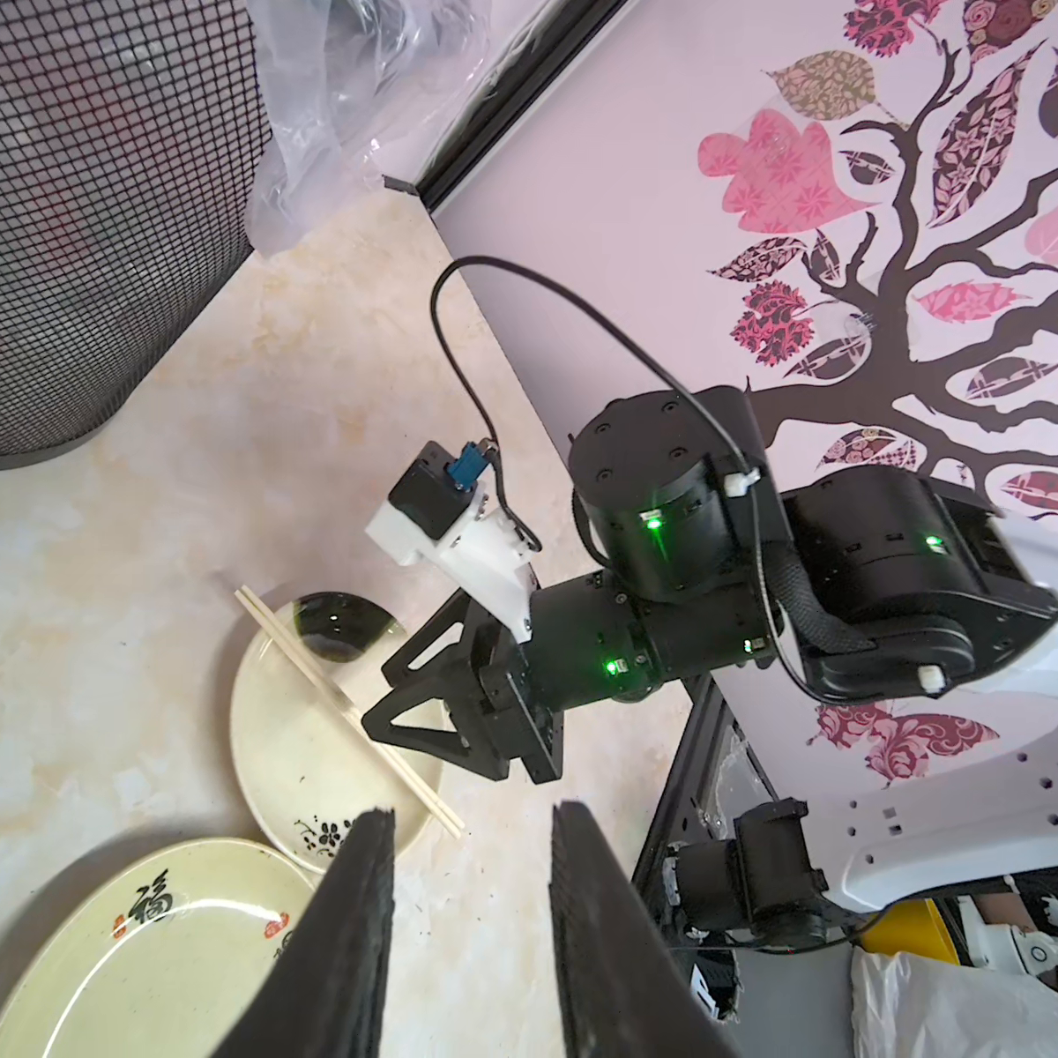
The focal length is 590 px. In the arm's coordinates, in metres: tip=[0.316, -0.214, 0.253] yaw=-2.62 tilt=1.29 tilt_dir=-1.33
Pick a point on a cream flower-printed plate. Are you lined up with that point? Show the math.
Cream flower-printed plate: pixel (146, 979)
Spot straight below the gripper: (48, 962)
Offset right in the image ≈ 0.042 m
Offset up in the image ≈ -0.002 m
Image right, in the arm's axes = (cos(yaw), sin(yaw)) = (cos(-2.62), sin(-2.62)) = (-0.867, -0.498)
Image up, in the arm's axes = (-sin(yaw), cos(yaw)) = (0.498, -0.867)
Move = offset right · image right + offset up · image up = 0.042 · (-0.867, -0.498) + (-0.002) · (0.498, -0.867) = (-0.037, -0.019) m
Target = tip + move = (0.316, -0.214) + (-0.037, -0.019) = (0.279, -0.233) m
Length of the move = √((-0.037)² + (-0.019)²) = 0.042 m
Lined up (within 0.02 m)? 0.042 ≥ 0.02, so no
